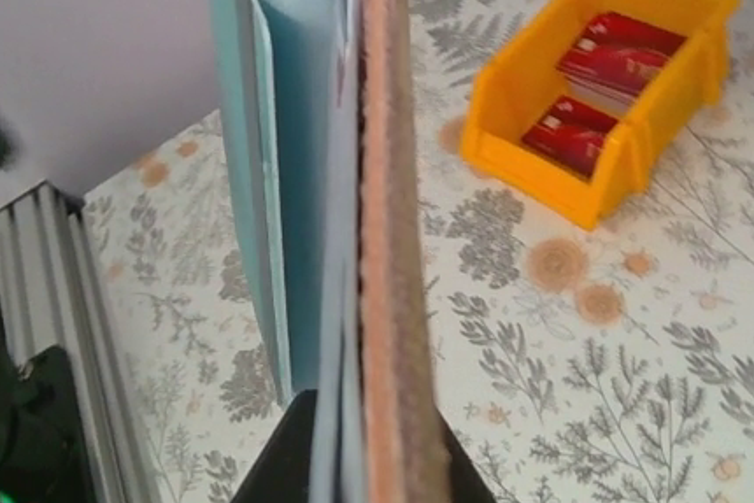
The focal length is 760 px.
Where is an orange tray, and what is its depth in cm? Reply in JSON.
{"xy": [521, 85], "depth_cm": 56.5}
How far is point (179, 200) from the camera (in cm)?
69.3
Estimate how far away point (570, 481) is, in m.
0.430
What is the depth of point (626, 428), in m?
0.437
